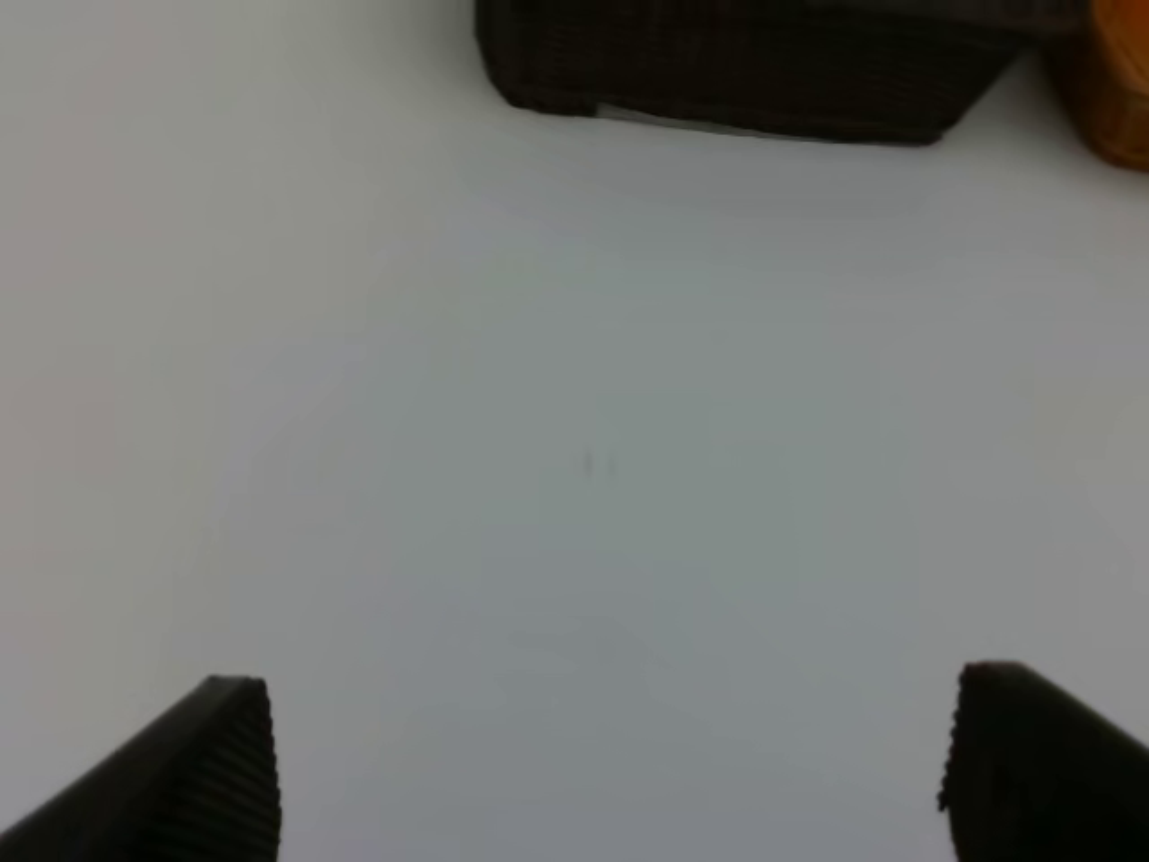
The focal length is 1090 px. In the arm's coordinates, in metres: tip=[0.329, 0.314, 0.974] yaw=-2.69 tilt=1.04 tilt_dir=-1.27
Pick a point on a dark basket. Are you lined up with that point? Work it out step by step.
Dark basket: pixel (754, 74)
Spot straight below the gripper: below the picture
Gap right in the picture: about 0.125 m
Gap up in the picture: about 0.379 m
Picture right, in the arm's axes = (cos(yaw), sin(yaw)) = (cos(-2.69), sin(-2.69)) = (-0.900, -0.436)
Picture up, in the arm's axes = (-sin(yaw), cos(yaw)) = (0.436, -0.900)
Move = gap right * picture right + gap up * picture up = 0.125 * (-0.900, -0.436) + 0.379 * (0.436, -0.900) = (0.053, -0.396) m
Target = tip + move = (0.329, 0.314) + (0.053, -0.396) = (0.382, -0.082) m
Length of the move = sqrt(0.053^2 + (-0.396)^2) = 0.400 m
Lined up (within 0.02 m)? 0.400 >= 0.02, so no
